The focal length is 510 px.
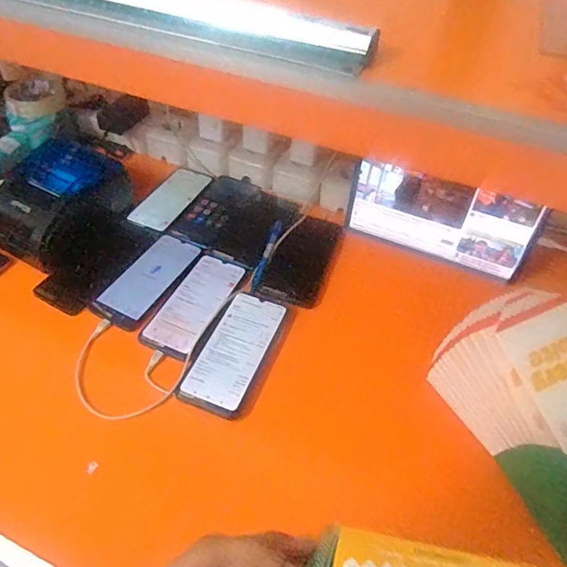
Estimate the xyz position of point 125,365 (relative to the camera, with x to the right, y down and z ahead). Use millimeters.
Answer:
(-189, 97, 609)

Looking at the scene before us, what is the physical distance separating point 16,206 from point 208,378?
0.381m

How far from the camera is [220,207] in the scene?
80.6 cm

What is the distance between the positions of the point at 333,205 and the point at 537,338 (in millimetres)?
413

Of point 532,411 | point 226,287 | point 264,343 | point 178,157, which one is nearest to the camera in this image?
point 532,411

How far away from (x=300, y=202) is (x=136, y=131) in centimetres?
32.0

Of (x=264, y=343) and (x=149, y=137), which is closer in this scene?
(x=264, y=343)

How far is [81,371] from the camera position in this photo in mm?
607

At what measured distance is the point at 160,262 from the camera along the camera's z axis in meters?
0.712

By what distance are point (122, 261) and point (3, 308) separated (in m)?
0.164

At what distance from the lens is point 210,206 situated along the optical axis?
2.629ft

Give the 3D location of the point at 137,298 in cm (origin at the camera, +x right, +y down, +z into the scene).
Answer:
(-19.2, 1.9, 66.8)

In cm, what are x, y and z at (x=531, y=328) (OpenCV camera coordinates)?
(21.8, 3.9, 46.3)

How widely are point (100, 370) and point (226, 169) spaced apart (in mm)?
409

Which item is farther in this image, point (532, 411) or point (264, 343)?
point (264, 343)

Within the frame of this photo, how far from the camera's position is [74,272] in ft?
2.267

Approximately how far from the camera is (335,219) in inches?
31.93

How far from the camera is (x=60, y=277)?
689mm

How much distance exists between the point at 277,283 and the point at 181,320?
0.445 ft

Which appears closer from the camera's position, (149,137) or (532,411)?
(532,411)

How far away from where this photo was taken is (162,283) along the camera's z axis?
68.7 centimetres

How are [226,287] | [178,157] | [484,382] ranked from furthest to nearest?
[178,157] > [226,287] > [484,382]

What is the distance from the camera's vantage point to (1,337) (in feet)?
2.127
